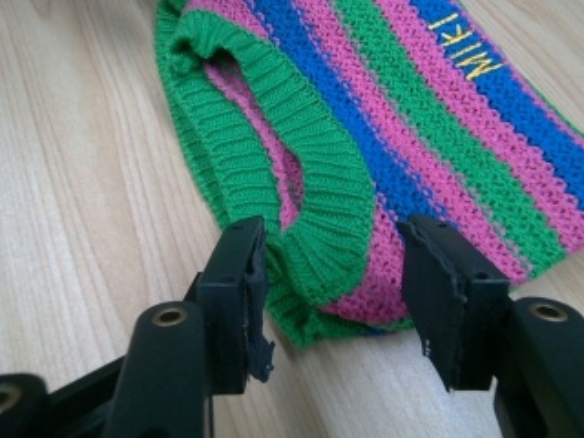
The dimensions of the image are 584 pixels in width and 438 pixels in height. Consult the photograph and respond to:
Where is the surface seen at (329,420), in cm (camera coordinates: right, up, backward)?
(1.1, -5.8, -11.4)

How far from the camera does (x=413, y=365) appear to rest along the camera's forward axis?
0.12 metres

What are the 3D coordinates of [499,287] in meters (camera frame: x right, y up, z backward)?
(0.035, -0.011, -0.065)

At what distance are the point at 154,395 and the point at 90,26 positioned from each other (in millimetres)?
168

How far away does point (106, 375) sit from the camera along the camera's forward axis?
0.06 meters

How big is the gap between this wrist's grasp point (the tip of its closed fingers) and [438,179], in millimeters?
44

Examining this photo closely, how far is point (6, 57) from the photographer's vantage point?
154 millimetres

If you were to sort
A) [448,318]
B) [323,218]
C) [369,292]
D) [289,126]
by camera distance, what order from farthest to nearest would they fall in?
1. [289,126]
2. [323,218]
3. [369,292]
4. [448,318]

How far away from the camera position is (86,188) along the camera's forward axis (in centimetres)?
13.5

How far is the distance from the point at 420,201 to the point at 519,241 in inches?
1.29

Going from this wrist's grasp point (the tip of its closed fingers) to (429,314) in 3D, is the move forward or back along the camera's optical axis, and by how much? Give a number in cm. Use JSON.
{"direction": "back", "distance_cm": 3.2}

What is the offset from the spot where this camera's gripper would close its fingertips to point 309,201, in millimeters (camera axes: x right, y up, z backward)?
(-7, 12, -5)

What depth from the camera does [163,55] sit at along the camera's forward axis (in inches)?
6.20

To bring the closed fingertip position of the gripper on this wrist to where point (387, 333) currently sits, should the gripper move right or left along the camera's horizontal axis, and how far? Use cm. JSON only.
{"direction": "right", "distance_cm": 1.9}

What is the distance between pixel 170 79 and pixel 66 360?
10.1 cm

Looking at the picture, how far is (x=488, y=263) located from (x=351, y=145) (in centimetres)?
7.0

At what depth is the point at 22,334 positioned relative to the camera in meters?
0.11

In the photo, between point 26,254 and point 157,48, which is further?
point 157,48

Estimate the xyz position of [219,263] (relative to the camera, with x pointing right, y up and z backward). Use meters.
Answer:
(-0.013, -0.008, -0.075)

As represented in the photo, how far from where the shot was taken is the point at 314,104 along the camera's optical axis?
0.14 metres

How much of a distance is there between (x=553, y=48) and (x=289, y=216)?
0.18 metres

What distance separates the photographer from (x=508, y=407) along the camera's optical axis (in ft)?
0.21

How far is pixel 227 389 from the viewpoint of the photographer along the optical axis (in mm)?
72

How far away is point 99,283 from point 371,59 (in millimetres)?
123

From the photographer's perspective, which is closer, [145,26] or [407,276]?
[407,276]

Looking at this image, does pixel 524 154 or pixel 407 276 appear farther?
pixel 524 154

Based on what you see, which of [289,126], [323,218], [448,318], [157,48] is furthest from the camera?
[157,48]
